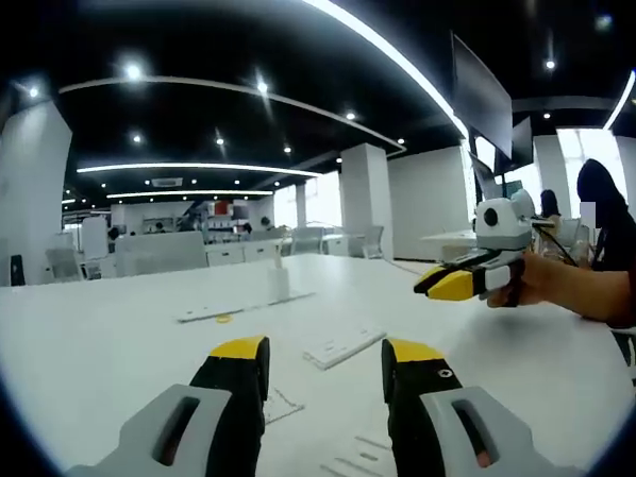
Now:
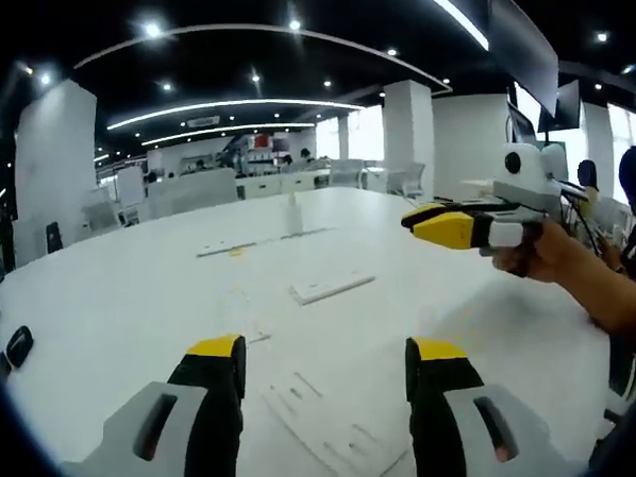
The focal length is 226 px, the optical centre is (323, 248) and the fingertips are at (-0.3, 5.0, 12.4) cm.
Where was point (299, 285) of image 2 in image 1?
[313, 349]
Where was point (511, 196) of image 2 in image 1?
[492, 244]
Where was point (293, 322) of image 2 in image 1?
[322, 388]
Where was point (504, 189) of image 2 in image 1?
[486, 241]
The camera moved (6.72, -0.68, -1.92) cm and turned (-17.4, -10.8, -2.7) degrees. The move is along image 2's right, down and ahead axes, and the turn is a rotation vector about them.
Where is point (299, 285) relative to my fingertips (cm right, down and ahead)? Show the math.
In image 1: (313, 349)
Lens distortion: small
With the camera's turn undone = (313, 349) rotated by (17.4, 10.8, 2.7) degrees = (352, 275)
Disparity in x = 352 - 299 = 53 px
Pixels from centre = 352 - 323 = 29 px
Depth = (focal length * move right - pixels from centre * move ahead) / disparity = (226 * 6.72 - 29 * (-1.92)) / 53 = (1518.72 - (-55.68)) / 53 = 1574.4 / 53 = 29.7 cm
Right of the camera = (x - centre x) * depth / focal length = (299 - 323) * 29.7 / 226 = -3.2 cm
Down from the camera = (y - centre y) * depth / focal length = (285 - 248) * 29.7 / 226 = 4.9 cm
From the fingertips = (right, down, depth) - fingertips = (-3.2, 4.9, 29.7) - (-0.3, 5.0, 12.4) = (-2.9, -0.1, 17.3) cm
Would closing now pinch that exact spot? no
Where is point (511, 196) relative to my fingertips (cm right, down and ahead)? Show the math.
In image 1: (492, 244)
Lens distortion: too large to triangulate
Estimated depth ~ 17.2 cm
Right of the camera ~ 19.9 cm
Down from the camera ~ -5.6 cm
From the fingertips = (right, down, depth) - fingertips = (19.9, -5.6, 17.2) - (-0.3, 5.0, 12.4) = (20.2, -10.6, 4.8) cm
Would closing now pinch that exact spot? no
